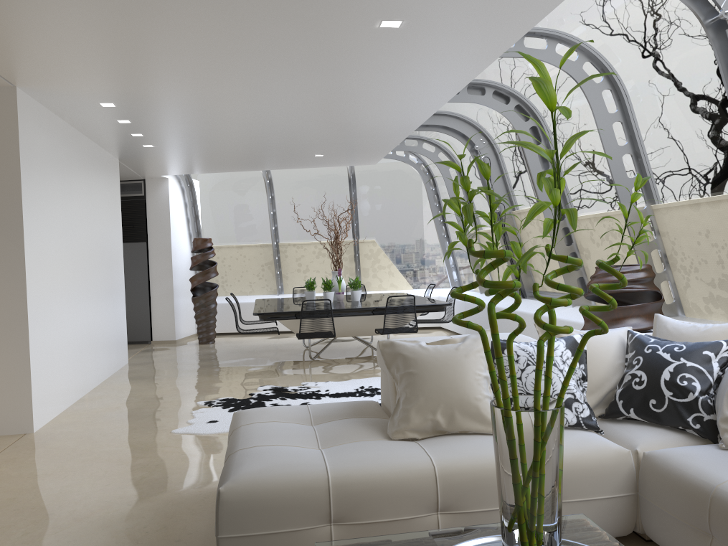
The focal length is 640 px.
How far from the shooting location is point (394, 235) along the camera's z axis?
12052 millimetres

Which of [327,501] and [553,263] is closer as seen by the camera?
[327,501]

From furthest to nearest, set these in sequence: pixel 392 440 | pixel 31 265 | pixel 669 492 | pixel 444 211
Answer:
1. pixel 31 265
2. pixel 392 440
3. pixel 669 492
4. pixel 444 211

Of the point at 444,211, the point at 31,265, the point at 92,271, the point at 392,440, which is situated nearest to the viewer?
the point at 444,211

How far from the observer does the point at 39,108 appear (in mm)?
5826

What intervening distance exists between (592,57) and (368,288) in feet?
24.3

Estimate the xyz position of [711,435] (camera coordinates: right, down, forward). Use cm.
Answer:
(159, 74, 290)

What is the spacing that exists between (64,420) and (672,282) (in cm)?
563

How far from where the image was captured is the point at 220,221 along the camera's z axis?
12209 mm

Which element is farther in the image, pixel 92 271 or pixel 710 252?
pixel 92 271

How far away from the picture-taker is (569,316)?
6.86 metres

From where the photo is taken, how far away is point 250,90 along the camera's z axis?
570 centimetres

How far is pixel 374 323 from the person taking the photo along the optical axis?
27.3 feet

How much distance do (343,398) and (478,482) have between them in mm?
3538

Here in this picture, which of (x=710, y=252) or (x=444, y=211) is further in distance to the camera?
(x=710, y=252)

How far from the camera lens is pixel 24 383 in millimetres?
5341

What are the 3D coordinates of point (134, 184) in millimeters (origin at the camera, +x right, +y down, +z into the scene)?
(-4236, -1641, 11746)

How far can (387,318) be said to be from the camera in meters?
7.56

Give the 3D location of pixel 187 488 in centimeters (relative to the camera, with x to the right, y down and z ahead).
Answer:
(-108, 131, 389)

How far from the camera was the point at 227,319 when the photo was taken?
39.7 ft

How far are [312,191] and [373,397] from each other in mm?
6424

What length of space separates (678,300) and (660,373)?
9.70ft

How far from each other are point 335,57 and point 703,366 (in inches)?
131
